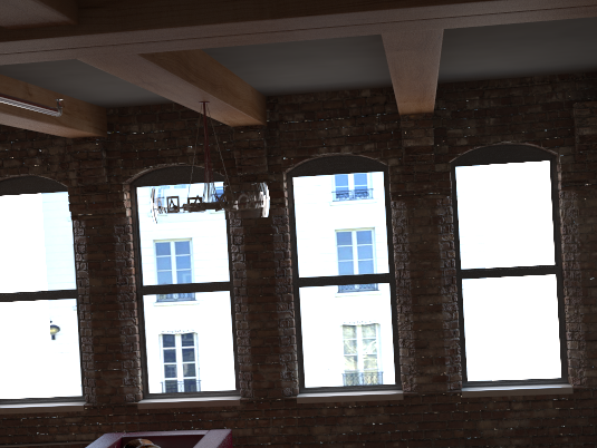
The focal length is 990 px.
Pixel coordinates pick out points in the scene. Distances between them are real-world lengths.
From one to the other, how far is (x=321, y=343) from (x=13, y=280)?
299 centimetres

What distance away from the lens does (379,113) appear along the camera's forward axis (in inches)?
342

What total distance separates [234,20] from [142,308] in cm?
565

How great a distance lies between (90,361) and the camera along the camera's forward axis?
9112 mm

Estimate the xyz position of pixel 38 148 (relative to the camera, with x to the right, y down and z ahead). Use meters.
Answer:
(-2.38, -0.69, 9.07)

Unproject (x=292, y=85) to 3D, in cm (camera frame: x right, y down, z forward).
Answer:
(-5, -115, 818)

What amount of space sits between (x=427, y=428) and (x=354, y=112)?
9.42ft

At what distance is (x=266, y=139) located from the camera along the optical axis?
877cm

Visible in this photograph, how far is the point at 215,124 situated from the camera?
29.1 ft

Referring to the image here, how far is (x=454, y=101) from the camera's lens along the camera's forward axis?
8602 millimetres

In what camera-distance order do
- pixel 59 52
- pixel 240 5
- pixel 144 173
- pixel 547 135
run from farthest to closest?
1. pixel 144 173
2. pixel 547 135
3. pixel 59 52
4. pixel 240 5

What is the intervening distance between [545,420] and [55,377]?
451 centimetres

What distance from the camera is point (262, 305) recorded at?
350 inches

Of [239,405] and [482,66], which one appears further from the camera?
[239,405]

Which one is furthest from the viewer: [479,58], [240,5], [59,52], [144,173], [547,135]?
[144,173]

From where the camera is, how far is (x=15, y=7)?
11.8 feet

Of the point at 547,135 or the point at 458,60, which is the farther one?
the point at 547,135

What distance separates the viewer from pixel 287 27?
13.3ft

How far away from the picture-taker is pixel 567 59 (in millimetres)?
7631

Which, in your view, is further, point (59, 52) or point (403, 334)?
point (403, 334)

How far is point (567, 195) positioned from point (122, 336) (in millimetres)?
4181

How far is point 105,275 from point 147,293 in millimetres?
426

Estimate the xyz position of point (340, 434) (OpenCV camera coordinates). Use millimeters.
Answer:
(379, 1880, 8810)
